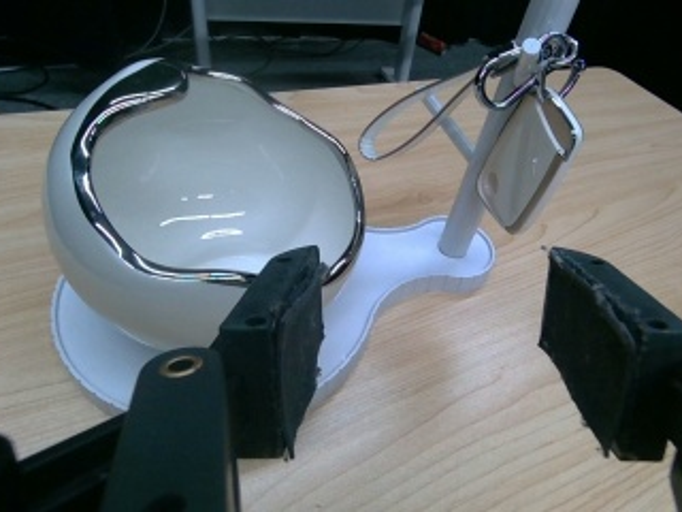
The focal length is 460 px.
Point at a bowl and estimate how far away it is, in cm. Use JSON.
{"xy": [199, 182], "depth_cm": 24.9}
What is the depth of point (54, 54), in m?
1.470
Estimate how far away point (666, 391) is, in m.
0.072
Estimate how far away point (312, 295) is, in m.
0.088
